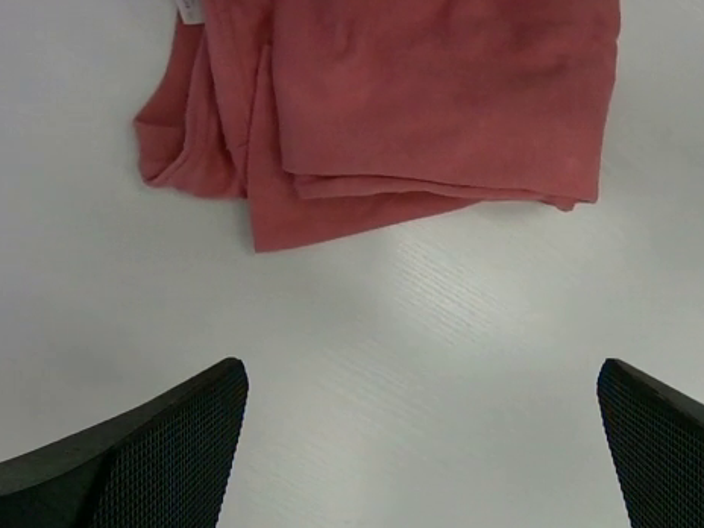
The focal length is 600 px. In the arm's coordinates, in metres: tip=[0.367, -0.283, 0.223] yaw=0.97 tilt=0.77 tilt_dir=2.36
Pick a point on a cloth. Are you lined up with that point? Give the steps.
Cloth: at (369, 81)
Going straight down, the gripper lands at: (361, 289)
Gap right in the image ≈ 0.002 m
Gap up in the image ≈ 0.109 m
Image right, in the arm's axes = (cos(yaw), sin(yaw)) = (cos(0.97), sin(0.97)) = (0.565, 0.825)
Image up, in the arm's axes = (-sin(yaw), cos(yaw)) = (-0.825, 0.565)
Move = gap right × image right + gap up × image up = 0.002 × (0.565, 0.825) + 0.109 × (-0.825, 0.565) = (-0.089, 0.063) m
Target = tip + move = (0.367, -0.283) + (-0.089, 0.063) = (0.278, -0.220) m
Length of the move = √((-0.089)² + 0.063²) = 0.109 m
Lined up (within 0.02 m)? 0.109 ≥ 0.02, so no
